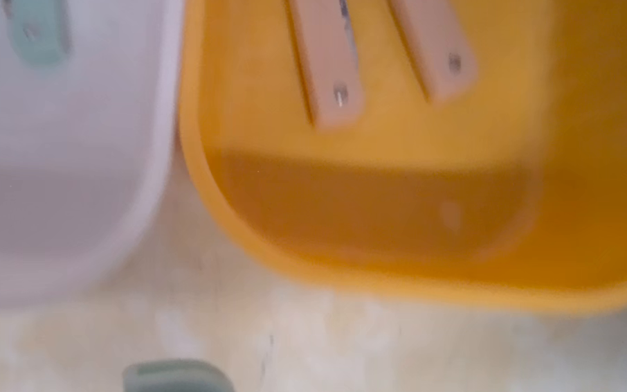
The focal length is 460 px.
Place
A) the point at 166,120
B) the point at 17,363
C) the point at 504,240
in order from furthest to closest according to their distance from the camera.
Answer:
the point at 504,240
the point at 17,363
the point at 166,120

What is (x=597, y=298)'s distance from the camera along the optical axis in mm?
156

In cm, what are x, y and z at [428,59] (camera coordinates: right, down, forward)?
(4.2, -5.1, 22.1)

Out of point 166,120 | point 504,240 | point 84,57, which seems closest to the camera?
point 166,120

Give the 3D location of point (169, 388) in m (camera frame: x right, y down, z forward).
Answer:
(-0.024, 0.031, 0.073)

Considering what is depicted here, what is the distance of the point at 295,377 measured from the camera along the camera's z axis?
0.19 meters

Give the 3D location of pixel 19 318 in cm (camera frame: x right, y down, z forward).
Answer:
(-12.0, 4.6, 16.5)

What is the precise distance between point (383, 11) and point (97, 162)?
0.14 m

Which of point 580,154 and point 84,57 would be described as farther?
point 580,154

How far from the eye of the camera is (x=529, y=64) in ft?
0.79

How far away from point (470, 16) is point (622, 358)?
150mm

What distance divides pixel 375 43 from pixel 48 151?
14.6 centimetres

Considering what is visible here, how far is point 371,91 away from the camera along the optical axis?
21.9 cm

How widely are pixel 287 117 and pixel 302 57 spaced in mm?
24

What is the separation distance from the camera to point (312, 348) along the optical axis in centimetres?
19.7

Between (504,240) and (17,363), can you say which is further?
(504,240)

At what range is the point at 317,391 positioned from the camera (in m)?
0.20

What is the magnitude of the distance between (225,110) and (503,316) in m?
0.14

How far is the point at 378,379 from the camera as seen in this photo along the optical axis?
203 mm

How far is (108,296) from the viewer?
0.580 feet

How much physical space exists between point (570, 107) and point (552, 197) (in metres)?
0.04

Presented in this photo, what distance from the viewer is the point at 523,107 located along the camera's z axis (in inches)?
9.28

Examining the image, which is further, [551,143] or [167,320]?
[551,143]
